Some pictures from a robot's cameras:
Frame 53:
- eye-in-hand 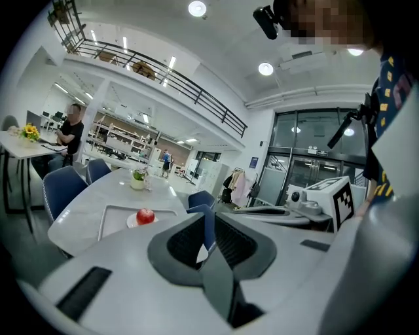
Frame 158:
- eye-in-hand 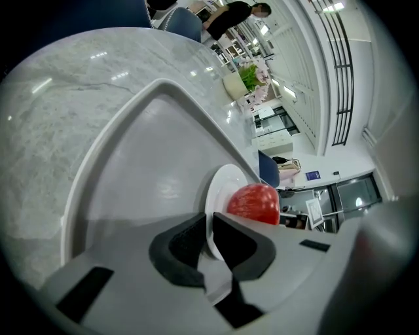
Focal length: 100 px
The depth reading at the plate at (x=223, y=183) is 0.15m.
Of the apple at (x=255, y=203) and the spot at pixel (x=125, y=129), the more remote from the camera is the apple at (x=255, y=203).
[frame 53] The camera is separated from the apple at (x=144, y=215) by 0.35m.
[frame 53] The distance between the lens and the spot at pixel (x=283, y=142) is 3.30m.
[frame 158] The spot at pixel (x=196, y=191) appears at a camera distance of 0.12m.
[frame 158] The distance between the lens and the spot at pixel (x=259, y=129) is 4.31m.
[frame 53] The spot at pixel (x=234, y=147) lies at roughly 4.09m from the camera.
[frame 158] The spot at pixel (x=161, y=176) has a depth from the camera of 0.09m.
